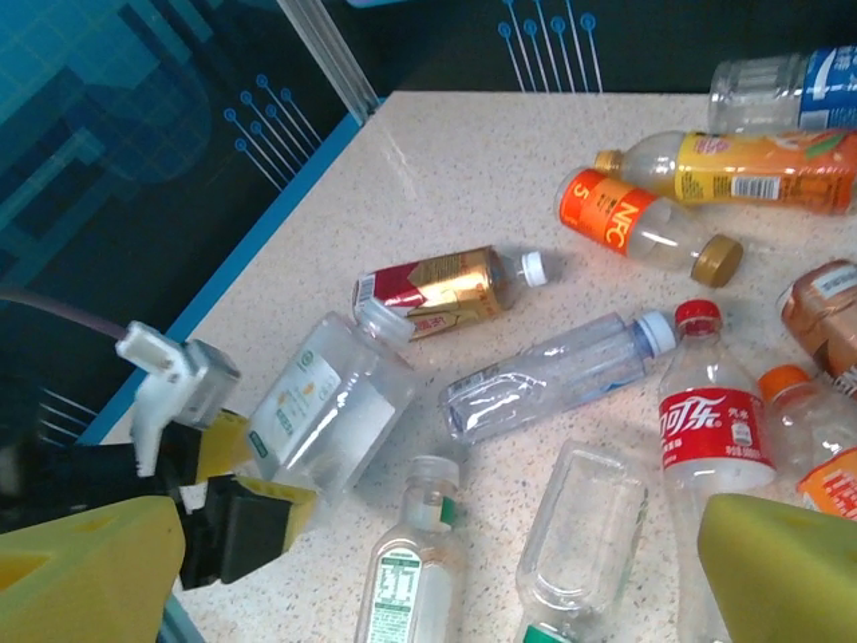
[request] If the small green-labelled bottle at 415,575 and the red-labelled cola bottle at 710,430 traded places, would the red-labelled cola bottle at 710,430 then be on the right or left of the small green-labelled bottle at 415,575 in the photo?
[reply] left
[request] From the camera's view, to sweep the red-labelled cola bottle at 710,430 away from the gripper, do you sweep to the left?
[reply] no
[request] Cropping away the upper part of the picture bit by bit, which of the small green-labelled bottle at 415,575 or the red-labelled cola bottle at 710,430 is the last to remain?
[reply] the small green-labelled bottle
